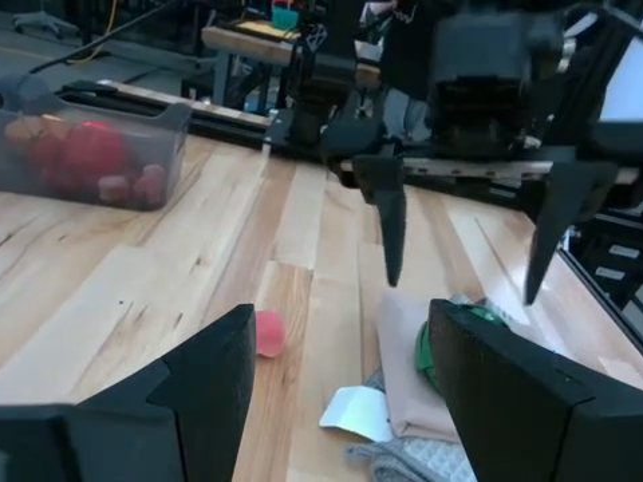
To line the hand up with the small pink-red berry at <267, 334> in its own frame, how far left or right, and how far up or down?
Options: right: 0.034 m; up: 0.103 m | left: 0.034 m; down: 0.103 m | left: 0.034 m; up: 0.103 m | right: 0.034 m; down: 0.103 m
left: 0.034 m; down: 0.103 m
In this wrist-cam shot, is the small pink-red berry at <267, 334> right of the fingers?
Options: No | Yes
No
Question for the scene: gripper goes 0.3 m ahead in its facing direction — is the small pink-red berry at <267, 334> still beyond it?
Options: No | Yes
No
